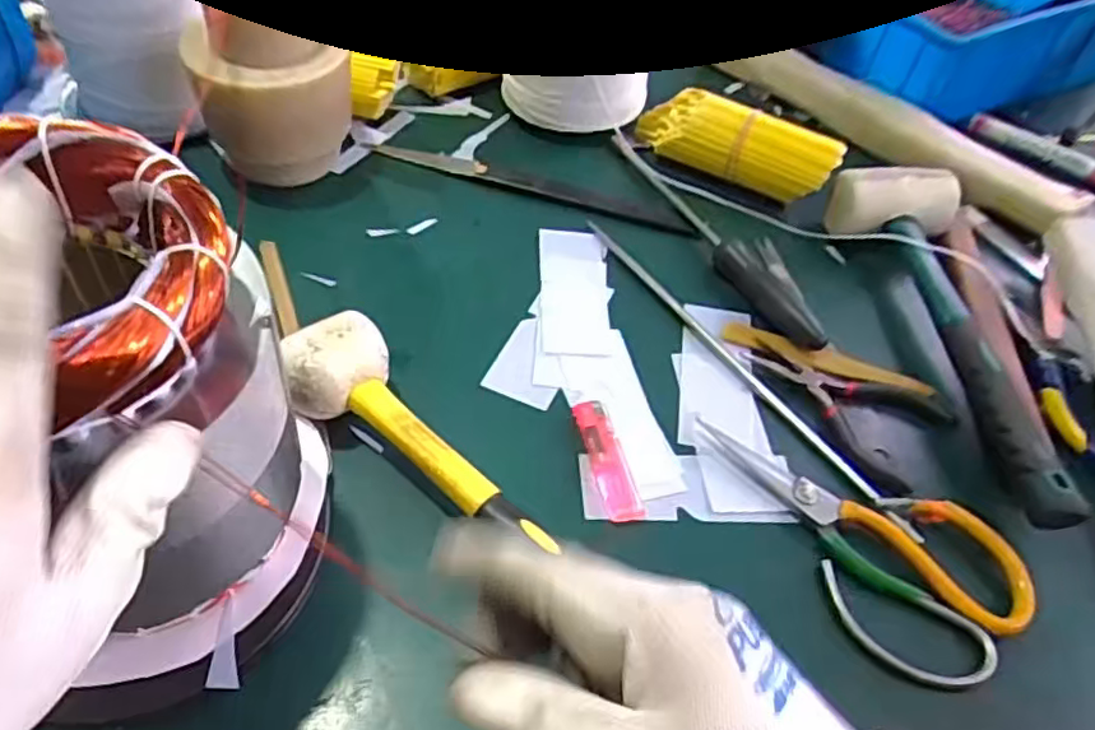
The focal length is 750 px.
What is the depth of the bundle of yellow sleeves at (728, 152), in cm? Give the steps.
Opposite edges: (642, 114), (826, 183)
Actual size ≈ 14.9 cm
Size in pixels = √((826 − 642)² + (183 − 114)²) = 197 px
Depth = focal length × actual size ÷ size in pixels = 750 × 14.9 ÷ 197 = 56.7 cm
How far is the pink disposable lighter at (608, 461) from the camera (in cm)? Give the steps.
Opposite edges: (583, 402), (628, 522)
Actual size ≈ 7.3 cm
Size in pixels = √((628 − 583)² + (522 − 402)²) = 128 px
Depth = focal length × actual size ÷ size in pixels = 750 × 7.3 ÷ 128 = 42.8 cm
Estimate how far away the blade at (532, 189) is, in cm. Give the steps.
Opposite edges: (374, 145), (689, 227)
Actual size ≈ 24.5 cm
Size in pixels = √((689 − 374)² + (227 − 145)²) = 325 px
Depth = focal length × actual size ÷ size in pixels = 750 × 24.5 ÷ 325 = 56.5 cm
